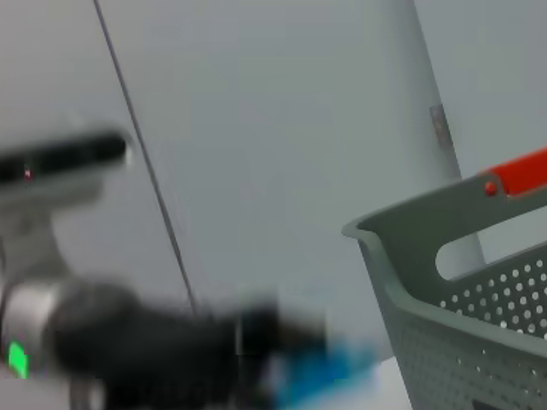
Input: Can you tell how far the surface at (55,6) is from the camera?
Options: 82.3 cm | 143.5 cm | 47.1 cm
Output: 82.3 cm
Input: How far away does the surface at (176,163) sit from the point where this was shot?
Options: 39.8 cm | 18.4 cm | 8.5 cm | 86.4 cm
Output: 86.4 cm
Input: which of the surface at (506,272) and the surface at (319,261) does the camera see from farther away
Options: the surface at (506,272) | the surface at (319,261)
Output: the surface at (319,261)
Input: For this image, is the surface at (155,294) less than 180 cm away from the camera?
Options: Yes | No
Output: Yes
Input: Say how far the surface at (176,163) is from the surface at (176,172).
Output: 0.8 cm
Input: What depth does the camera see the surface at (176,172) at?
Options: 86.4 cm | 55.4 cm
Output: 86.4 cm
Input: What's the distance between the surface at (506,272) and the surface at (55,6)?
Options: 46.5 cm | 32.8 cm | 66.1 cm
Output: 46.5 cm
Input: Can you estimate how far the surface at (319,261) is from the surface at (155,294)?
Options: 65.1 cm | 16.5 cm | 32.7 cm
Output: 16.5 cm
